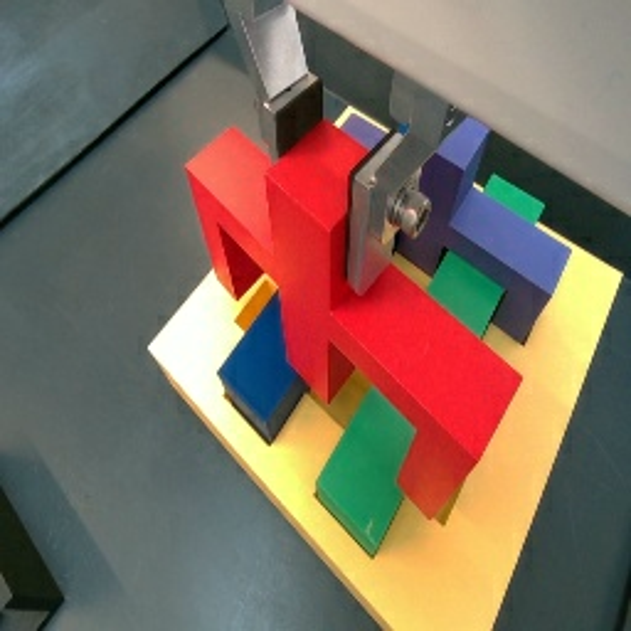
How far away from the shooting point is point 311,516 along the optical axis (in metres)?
0.210

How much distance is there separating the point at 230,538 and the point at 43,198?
32.8cm

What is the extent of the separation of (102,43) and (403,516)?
460 mm

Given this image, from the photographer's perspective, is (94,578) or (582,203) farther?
(582,203)

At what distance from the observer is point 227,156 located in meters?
0.188

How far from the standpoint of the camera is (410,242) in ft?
0.865

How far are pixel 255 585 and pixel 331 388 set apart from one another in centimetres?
12.6

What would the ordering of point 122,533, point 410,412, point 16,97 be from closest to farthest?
point 410,412 → point 122,533 → point 16,97

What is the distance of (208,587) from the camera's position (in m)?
0.248

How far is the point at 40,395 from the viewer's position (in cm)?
30.6

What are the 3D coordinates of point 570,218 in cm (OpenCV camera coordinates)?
(22.5, -6.3, 32.7)

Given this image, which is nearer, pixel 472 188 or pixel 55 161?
pixel 472 188

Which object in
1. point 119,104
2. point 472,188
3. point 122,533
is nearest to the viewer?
point 472,188

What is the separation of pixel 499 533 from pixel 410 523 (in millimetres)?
46

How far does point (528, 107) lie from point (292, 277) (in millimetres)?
102

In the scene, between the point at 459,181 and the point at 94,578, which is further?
the point at 94,578

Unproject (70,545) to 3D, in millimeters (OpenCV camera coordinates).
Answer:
(-164, 119, 261)

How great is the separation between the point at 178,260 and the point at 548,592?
1.104ft

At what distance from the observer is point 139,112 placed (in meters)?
0.439

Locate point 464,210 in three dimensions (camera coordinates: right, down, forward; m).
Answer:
(0.095, -0.048, 0.234)

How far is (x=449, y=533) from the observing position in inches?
8.00

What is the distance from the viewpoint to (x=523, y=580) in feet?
0.792

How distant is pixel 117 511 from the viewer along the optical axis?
0.882ft
